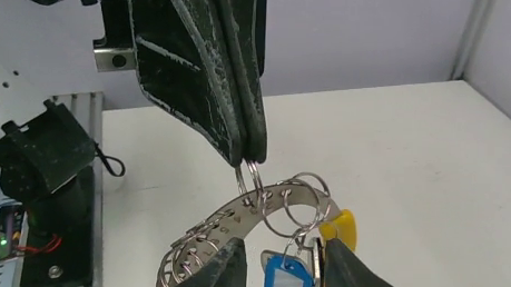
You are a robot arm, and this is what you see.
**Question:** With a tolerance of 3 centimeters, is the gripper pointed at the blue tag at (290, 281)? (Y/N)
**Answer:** N.

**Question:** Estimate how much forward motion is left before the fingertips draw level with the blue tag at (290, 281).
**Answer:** 0.9 centimeters.

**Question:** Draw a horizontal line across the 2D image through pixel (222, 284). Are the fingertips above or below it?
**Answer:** Above.

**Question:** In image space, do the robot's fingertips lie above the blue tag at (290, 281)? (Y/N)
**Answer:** Y.

